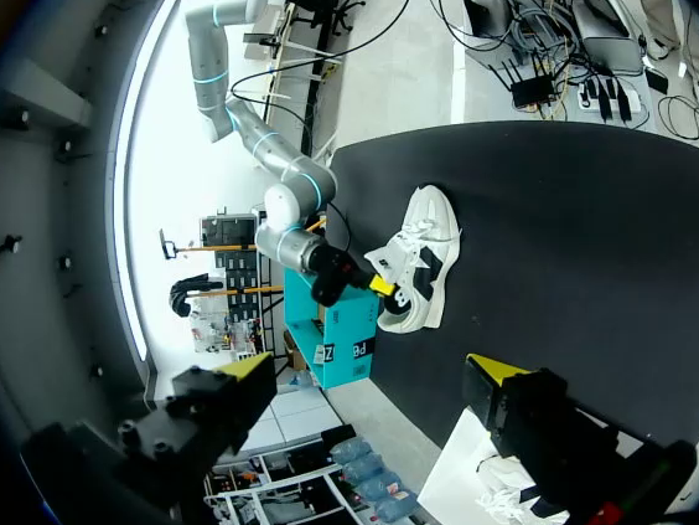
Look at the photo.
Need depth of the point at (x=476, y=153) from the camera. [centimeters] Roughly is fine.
39 cm.
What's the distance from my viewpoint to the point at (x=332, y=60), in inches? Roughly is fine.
95 in.
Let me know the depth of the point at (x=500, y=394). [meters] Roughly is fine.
0.07 m.
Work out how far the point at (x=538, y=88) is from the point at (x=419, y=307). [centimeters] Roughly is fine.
103 cm.
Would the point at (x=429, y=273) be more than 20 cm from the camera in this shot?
Yep.
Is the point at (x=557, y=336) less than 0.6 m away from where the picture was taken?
Yep.
